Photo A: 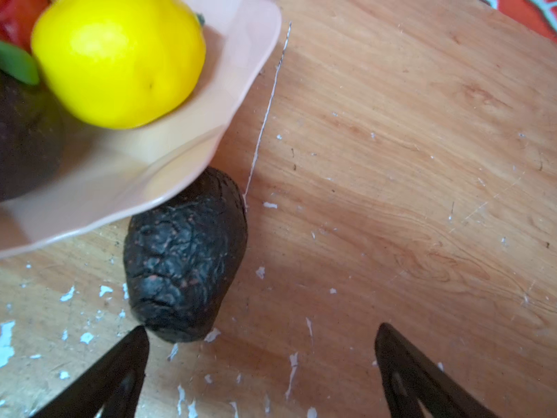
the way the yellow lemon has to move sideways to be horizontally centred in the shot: right.
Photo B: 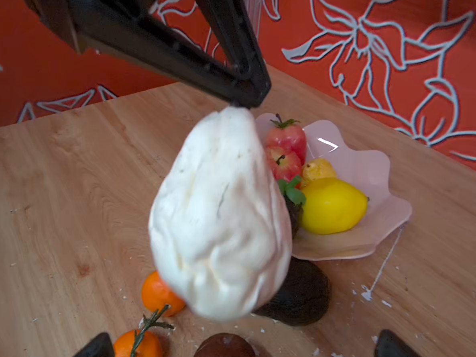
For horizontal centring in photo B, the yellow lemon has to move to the left.
